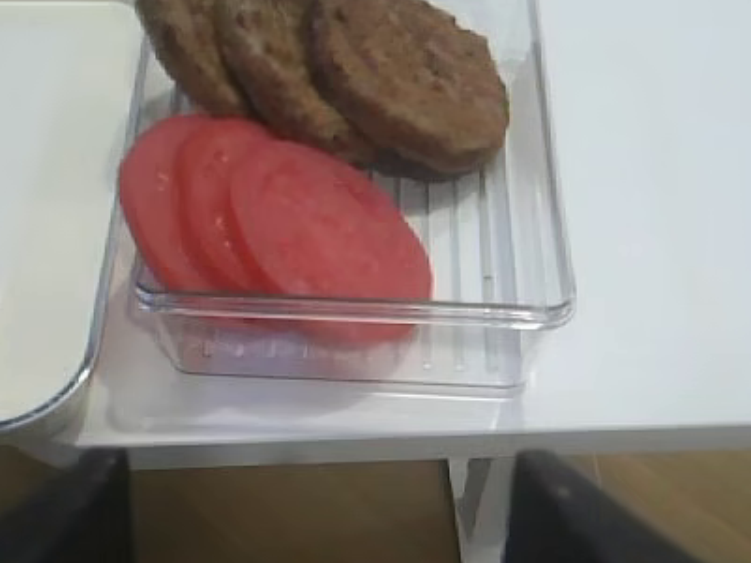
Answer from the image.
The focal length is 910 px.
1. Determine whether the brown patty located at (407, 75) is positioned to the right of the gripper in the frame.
yep
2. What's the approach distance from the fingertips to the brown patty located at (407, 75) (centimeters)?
25.1cm
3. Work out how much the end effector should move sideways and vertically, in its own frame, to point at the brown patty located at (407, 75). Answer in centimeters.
right: 3.3cm, then up: 3.0cm
